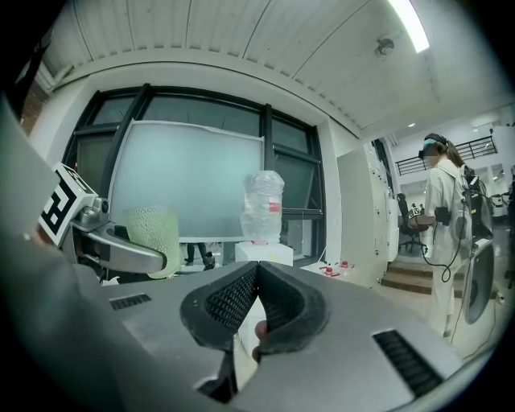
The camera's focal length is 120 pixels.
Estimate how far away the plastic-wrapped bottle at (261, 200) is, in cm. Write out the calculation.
Physical size ≈ 43.7 cm
Edge pixels: (259, 242), (264, 170)
Size in pixels = √((264 − 259)² + (242 − 170)²) = 72 px
Depth = focal length × physical size ÷ size in pixels = 120 × 43.7 ÷ 72 = 72.8 cm
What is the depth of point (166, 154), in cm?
105.9
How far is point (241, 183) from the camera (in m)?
1.343
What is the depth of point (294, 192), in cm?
169.2
